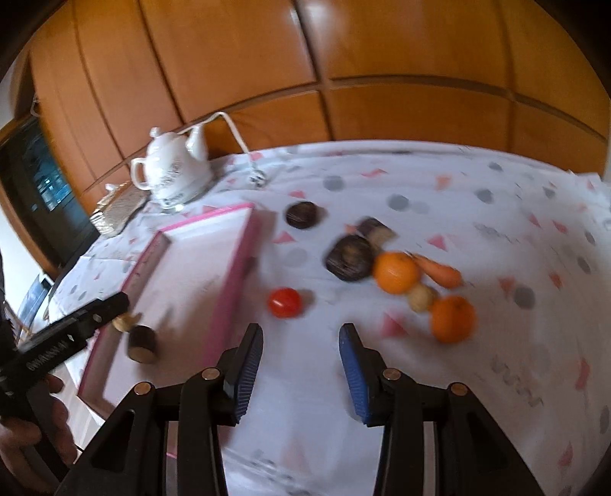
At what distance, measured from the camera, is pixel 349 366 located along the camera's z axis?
0.096 metres

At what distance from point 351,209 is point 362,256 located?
11.7cm

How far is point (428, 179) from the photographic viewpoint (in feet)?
0.923

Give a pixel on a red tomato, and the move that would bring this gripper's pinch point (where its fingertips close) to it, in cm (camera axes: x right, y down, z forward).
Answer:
(285,301), offset (-1.4, -0.6, 6.9)

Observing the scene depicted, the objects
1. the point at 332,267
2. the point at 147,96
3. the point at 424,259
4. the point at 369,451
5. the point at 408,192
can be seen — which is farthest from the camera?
the point at 147,96

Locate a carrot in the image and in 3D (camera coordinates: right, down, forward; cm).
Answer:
(439,271), at (12.5, 0.5, 18.4)

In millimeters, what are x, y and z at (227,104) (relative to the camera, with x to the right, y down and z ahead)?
(-169, -373, 430)

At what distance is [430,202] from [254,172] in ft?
1.005

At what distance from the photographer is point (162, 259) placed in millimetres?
332

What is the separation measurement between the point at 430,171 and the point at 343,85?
0.234 m

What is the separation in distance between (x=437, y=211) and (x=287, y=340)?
246 millimetres

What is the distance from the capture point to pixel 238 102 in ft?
1.401

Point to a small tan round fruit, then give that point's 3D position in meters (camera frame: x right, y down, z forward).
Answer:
(121,323), at (-0.224, 0.073, 0.225)

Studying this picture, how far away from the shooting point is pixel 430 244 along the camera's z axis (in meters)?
0.235

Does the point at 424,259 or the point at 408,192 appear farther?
the point at 408,192

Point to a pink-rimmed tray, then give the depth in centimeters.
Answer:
(233,275), 22.8 centimeters

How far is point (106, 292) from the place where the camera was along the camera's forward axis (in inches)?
12.98

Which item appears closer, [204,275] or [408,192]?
[204,275]

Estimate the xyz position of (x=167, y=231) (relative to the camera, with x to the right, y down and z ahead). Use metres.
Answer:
(-0.223, -0.058, 0.349)

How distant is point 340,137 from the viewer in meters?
0.435

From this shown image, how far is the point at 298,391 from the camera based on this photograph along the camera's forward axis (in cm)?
15.8
